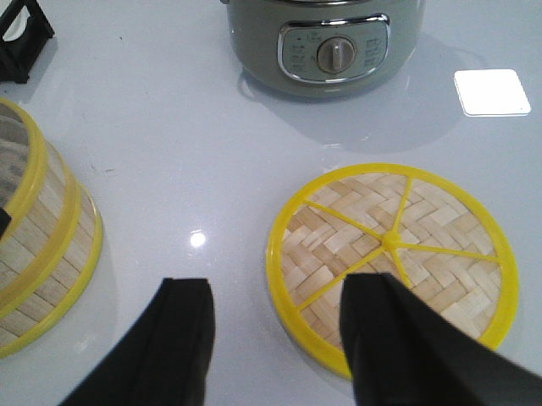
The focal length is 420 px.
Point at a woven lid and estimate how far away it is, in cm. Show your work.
Location: (375, 217)
Edges: (269, 286), (506, 241)
Apparent size = sqrt((506 - 269)**2 + (286 - 241)**2) = 241 px
Physical size ~ 21.9 cm
Distance = focal length * physical size / apparent size = 420 * 21.9 / 241 = 38.2 cm
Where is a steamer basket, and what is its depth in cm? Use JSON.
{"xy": [53, 236], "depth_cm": 35.3}
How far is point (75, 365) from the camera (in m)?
0.363
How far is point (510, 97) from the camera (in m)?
0.513
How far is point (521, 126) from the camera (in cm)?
48.5
